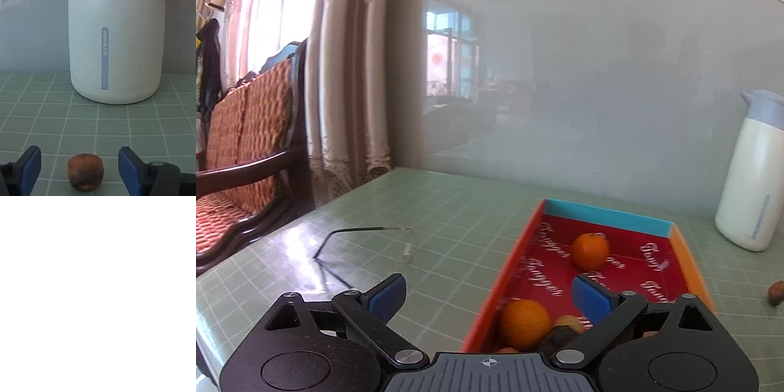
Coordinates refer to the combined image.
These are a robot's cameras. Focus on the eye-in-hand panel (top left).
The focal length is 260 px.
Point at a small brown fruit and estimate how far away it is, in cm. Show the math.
Location: (86, 172)
Edge pixels: (67, 172), (104, 172)
Apparent span = 104 - 67 = 37 px
Physical span ≈ 3.0 cm
Distance = focal length × physical span / apparent span = 260 × 3.0 / 37 = 21.1 cm
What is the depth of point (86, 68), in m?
0.321
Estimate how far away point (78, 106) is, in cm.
33.1
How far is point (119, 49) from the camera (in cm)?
29.5
